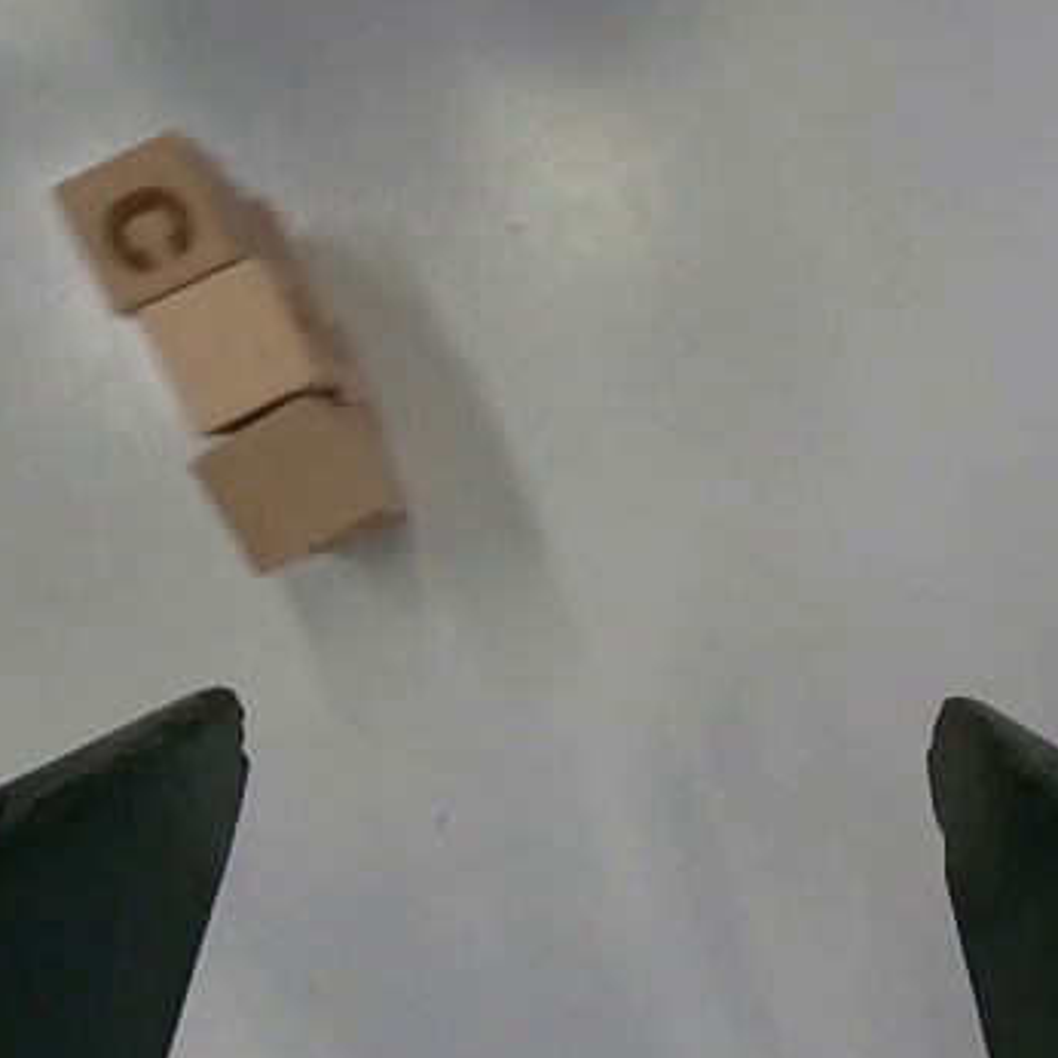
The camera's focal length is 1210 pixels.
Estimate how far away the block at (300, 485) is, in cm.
27.3
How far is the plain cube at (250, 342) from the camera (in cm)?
26.0
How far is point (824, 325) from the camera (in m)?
0.37
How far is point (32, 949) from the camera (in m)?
0.10
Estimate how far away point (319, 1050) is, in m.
0.39
